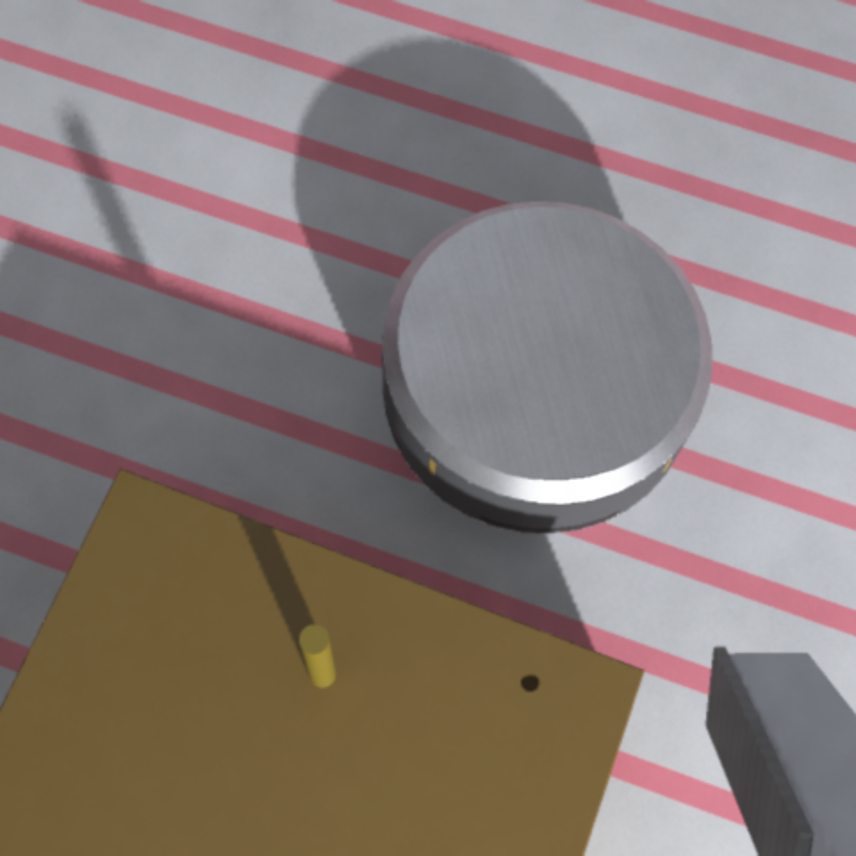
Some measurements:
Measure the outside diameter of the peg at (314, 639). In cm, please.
About 0.6 centimetres.
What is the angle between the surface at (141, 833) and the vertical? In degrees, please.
About 90°.
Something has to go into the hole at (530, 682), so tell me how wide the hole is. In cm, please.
About 0.4 centimetres.
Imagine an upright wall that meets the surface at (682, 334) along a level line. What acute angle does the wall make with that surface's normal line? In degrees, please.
About 0°.
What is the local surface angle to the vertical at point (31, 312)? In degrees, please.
About 90°.
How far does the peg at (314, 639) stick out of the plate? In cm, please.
About 3.7 centimetres.
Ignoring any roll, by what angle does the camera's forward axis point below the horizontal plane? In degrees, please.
About 69°.
